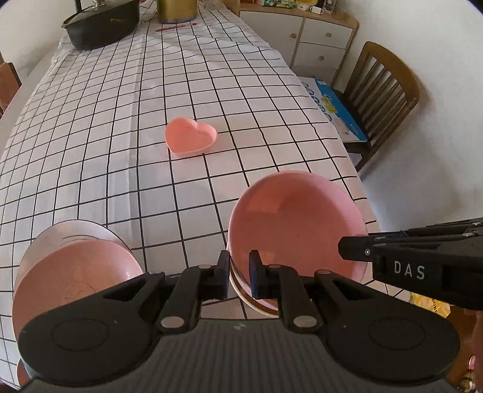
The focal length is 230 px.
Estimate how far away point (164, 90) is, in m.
0.369
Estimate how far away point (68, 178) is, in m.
0.268
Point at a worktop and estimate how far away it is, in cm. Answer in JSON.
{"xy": [120, 120], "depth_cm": 32.7}
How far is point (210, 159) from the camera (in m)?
0.304
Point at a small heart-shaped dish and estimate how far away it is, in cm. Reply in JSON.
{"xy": [190, 137], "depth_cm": 30.7}
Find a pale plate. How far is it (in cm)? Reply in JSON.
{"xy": [69, 231], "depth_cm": 20.3}
